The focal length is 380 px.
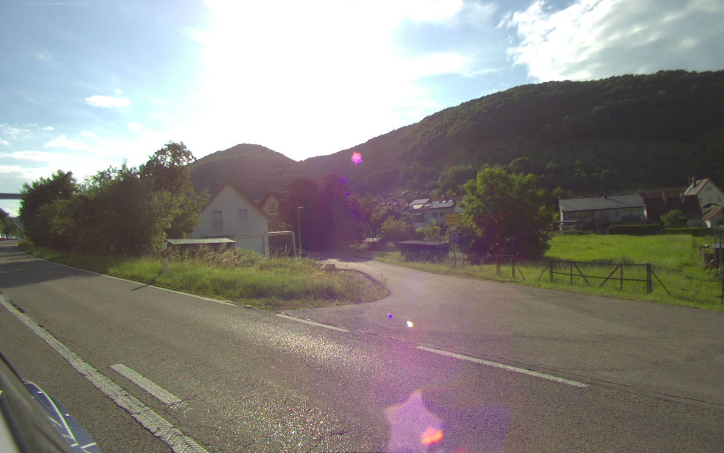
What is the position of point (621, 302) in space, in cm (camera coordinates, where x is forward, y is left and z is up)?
(897, -632, -179)

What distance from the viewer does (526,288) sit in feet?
37.8

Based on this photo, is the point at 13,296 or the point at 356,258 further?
the point at 356,258

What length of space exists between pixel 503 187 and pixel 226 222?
29.0 meters

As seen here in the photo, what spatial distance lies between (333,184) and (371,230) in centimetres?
970

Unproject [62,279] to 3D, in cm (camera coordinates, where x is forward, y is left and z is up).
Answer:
(1207, 942, -168)

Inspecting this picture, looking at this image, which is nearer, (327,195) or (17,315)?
(17,315)

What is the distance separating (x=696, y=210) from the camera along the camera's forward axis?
7822 cm

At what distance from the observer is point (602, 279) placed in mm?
14687

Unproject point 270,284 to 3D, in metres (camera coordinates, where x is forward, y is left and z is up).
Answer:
(9.40, 2.13, -1.44)

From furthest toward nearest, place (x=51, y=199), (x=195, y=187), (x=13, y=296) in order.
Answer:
(x=51, y=199), (x=195, y=187), (x=13, y=296)

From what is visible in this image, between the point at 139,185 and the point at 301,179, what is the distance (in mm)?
30956

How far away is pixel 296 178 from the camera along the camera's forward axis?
1993 inches

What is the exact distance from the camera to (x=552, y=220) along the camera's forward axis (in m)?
35.2

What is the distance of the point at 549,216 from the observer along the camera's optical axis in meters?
34.6

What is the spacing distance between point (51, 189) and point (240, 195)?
23631mm

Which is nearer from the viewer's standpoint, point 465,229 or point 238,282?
point 238,282

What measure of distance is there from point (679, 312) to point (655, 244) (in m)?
47.1

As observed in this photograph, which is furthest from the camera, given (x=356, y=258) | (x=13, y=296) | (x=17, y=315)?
(x=356, y=258)

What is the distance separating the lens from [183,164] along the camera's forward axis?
1093 inches

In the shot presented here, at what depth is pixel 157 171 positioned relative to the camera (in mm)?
24408

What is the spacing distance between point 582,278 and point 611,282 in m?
1.00

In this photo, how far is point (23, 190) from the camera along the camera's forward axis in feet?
141
